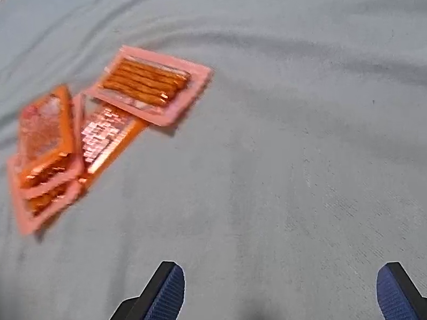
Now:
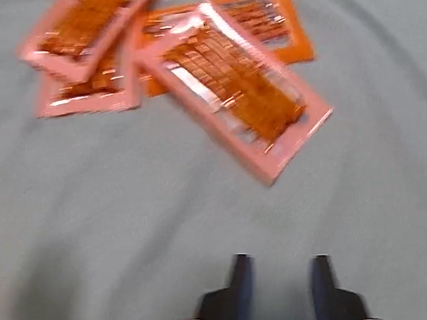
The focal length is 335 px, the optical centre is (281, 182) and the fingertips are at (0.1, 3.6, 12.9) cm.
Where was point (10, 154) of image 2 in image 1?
[17, 279]
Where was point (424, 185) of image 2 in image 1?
[316, 115]
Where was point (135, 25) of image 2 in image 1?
[65, 138]
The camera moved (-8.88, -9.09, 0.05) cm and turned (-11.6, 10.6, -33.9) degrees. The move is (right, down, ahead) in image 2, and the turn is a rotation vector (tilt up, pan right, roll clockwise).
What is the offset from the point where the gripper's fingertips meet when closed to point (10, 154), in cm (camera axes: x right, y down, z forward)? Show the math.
Match in image 1: (17, 279)
Lens distortion: too large to triangulate
Depth by eye ≈ 16.8 cm
Right of the camera ≈ -18.1 cm
Down from the camera ≈ -1.8 cm
From the fingertips = (right, down, depth) − fingertips = (-18.1, -1.8, 16.8) − (0.1, 3.6, 12.9) = (-18.2, -5.4, 3.9) cm
Would closing now pinch that exact spot? no
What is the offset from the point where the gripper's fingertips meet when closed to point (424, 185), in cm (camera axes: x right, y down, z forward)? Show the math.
Match in image 1: (316, 115)
Lens distortion: significant, but it mostly cancels in the depth
With the camera's turn undone = (316, 115) rotated by (11.6, -10.6, 33.9) degrees = (310, 61)
Parallax in y = 61 − 185 = -124 px
Pixels from centre = 61 − 182 = -121 px
Depth = (focal length × move down − pixels from centre × move ahead) / parallax = (335 × (-9.09) − (-121) × 0.05) / (-124) = (-3045.15 − (-6.05)) / (-124) = -3039.1 / (-124) = 24.5 cm
Right of the camera ≈ 11.2 cm
Down from the camera ≈ 0.2 cm
From the fingertips = (right, down, depth) − fingertips = (11.2, 0.2, 24.5) − (0.1, 3.6, 12.9) = (11.1, -3.4, 11.6) cm
Would closing now pinch that exact spot? no
